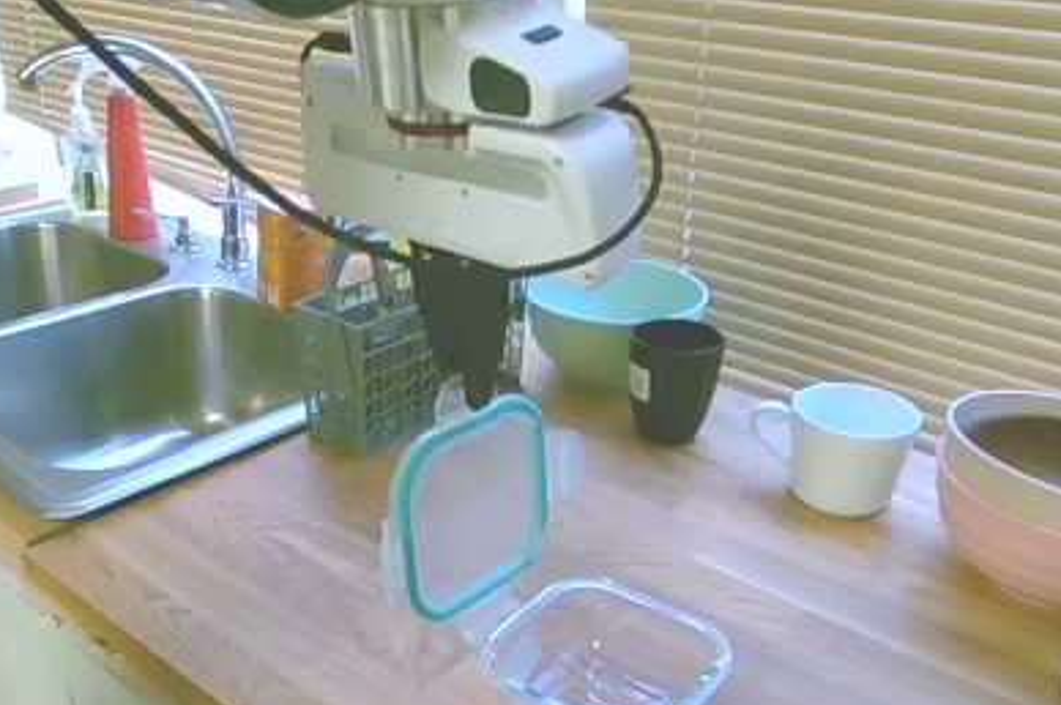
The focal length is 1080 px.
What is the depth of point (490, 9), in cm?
46.3
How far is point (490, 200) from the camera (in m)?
0.512
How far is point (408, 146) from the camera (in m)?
0.535
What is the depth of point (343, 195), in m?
0.582
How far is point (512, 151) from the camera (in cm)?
48.8
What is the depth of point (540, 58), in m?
0.453
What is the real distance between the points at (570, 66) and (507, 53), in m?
0.027
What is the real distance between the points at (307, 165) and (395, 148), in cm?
7.0
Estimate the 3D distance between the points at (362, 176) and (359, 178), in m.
0.003
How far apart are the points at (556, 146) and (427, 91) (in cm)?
6.4
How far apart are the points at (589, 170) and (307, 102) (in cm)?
18.1
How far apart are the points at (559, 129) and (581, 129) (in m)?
0.011
